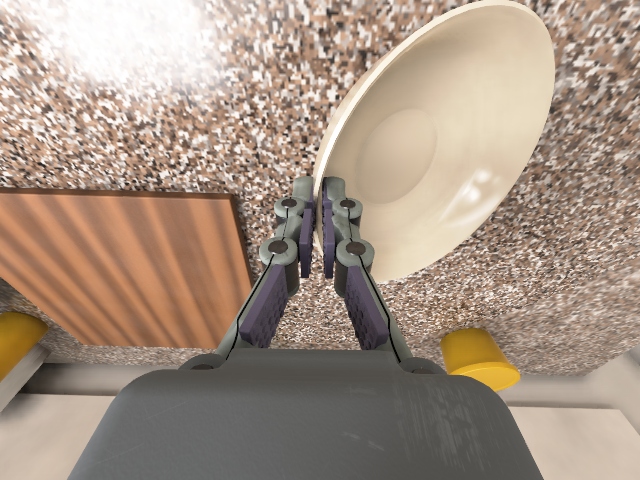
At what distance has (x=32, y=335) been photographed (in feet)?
1.34

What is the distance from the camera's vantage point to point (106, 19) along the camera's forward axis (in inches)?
6.77

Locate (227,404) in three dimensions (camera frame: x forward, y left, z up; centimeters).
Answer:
(4.3, 1.6, -2.9)

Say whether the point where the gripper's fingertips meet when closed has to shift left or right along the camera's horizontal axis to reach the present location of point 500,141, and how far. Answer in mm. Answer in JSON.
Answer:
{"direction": "right", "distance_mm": 142}

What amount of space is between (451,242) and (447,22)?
0.17m

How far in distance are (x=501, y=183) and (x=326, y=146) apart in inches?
6.78

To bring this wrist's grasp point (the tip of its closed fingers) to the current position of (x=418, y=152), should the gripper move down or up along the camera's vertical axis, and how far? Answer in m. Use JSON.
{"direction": "up", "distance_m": 0.052}

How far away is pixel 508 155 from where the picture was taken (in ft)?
0.64

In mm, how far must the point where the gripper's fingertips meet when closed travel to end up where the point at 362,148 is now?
67

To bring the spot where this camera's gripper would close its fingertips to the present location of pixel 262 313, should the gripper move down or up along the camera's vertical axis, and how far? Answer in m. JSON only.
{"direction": "down", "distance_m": 0.041}

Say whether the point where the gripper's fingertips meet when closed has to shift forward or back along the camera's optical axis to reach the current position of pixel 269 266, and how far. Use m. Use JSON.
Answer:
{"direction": "back", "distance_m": 0.049}

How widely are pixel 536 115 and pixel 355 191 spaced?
0.13 metres

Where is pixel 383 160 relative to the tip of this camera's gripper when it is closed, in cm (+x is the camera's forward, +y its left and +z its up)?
(5.0, -4.9, 4.3)

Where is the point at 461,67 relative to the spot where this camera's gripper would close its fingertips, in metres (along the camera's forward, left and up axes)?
(0.017, -0.090, 0.091)

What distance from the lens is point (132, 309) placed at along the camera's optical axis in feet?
1.23

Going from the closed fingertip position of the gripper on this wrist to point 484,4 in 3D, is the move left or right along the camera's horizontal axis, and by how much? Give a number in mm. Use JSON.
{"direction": "right", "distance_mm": 70}

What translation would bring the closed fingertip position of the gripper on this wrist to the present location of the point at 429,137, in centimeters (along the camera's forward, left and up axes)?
(5.4, -8.7, 6.3)

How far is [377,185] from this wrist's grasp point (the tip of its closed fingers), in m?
0.08

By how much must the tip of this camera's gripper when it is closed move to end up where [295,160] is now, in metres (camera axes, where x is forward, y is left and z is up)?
(0.095, 0.023, 0.058)

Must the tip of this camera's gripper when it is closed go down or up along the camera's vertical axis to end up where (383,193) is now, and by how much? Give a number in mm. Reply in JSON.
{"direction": "up", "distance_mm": 22}
